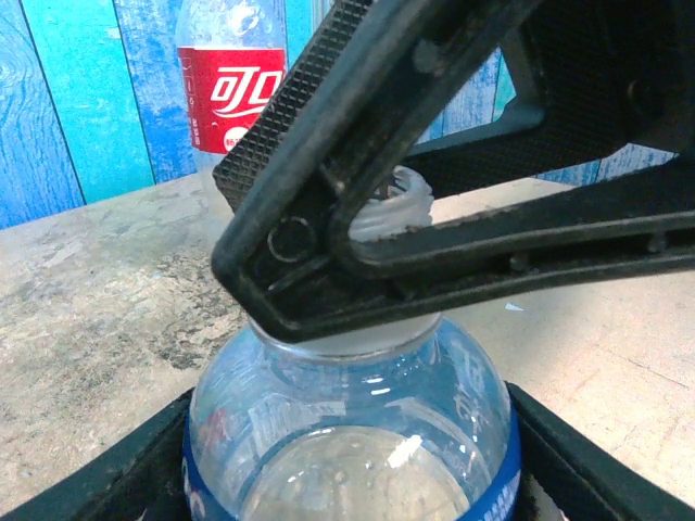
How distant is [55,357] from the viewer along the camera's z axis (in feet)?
0.855

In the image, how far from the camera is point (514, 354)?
10.53 inches

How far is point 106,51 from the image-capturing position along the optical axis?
0.486 m

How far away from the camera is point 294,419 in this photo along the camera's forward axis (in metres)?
0.068

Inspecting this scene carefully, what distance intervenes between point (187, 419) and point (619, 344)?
288 mm

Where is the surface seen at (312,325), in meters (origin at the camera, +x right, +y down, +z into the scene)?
(-0.005, 0.008, 0.052)

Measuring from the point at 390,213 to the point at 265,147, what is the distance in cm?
2.7

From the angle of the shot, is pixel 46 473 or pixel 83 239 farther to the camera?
pixel 83 239

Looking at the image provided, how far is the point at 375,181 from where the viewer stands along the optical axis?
0.044 metres

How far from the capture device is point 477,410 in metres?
0.073

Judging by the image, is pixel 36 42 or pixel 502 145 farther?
pixel 36 42

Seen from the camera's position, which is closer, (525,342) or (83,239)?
(525,342)

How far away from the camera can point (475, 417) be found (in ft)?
0.235

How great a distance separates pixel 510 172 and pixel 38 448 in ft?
0.800

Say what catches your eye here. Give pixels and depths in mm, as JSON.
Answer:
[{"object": "blue label", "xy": [501, 497], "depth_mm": 68}]

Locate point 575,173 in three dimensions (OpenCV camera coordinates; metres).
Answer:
(0.332, -0.129, 0.619)

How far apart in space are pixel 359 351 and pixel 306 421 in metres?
0.015

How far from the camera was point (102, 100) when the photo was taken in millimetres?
495
